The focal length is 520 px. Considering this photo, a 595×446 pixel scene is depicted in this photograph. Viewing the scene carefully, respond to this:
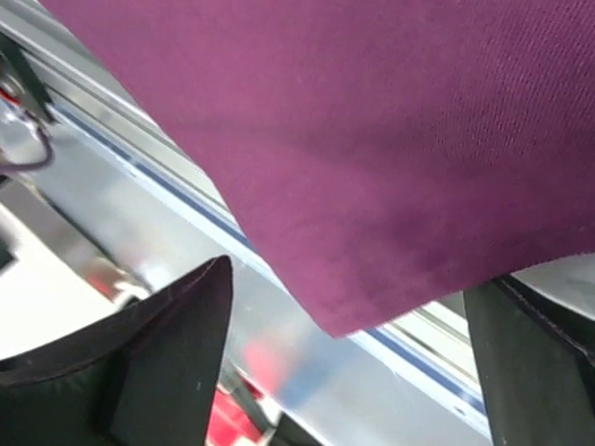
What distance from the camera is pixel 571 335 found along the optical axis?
84mm

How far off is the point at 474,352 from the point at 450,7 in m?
0.088

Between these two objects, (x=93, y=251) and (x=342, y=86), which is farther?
(x=93, y=251)

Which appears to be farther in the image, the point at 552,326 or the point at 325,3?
the point at 325,3

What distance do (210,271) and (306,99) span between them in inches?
2.05

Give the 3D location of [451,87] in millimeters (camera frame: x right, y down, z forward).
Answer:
(32, -28, 103)

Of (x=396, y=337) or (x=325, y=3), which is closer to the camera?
(x=325, y=3)

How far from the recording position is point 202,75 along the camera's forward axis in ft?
0.577

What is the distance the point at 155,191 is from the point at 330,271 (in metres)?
0.182

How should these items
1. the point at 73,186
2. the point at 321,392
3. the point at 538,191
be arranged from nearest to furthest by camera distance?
the point at 538,191, the point at 321,392, the point at 73,186

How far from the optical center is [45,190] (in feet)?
2.485

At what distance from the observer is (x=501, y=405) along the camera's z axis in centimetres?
10.8

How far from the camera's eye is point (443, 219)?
13.5 centimetres

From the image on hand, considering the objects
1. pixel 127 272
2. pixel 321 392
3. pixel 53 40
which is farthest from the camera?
pixel 127 272

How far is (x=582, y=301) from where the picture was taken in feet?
0.412

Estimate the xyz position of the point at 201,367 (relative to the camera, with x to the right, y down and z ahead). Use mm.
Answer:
(-21, 32, 120)

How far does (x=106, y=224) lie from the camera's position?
60.9cm

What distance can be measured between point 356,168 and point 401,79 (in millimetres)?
42

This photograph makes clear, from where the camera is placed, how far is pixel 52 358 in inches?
3.17

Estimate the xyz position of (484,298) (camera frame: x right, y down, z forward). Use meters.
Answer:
(0.045, 0.018, 0.123)

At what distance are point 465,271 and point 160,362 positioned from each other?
0.081 m

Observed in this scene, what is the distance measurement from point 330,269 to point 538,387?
0.365 ft

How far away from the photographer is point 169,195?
12.81 inches
